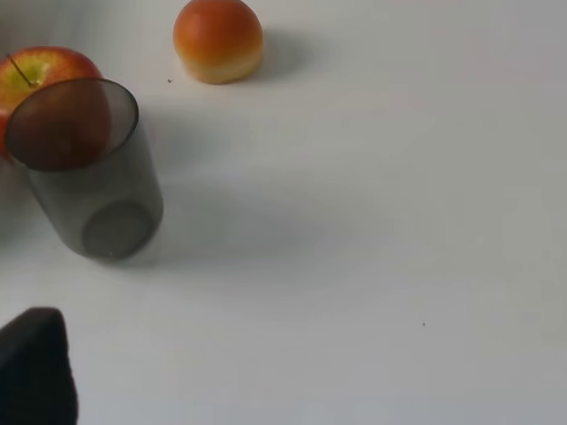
sideways move to the orange-red fruit at (x=217, y=37) - left: 0.07 metres
lateral correction for the cup at (x=95, y=169) - left
depth at the apple at (x=29, y=72) - 0.45 metres
side shift to align with the apple at (x=29, y=72) - left: 0.18 metres
remaining stroke from the gripper tips to the cup at (x=95, y=169) - 0.23 metres
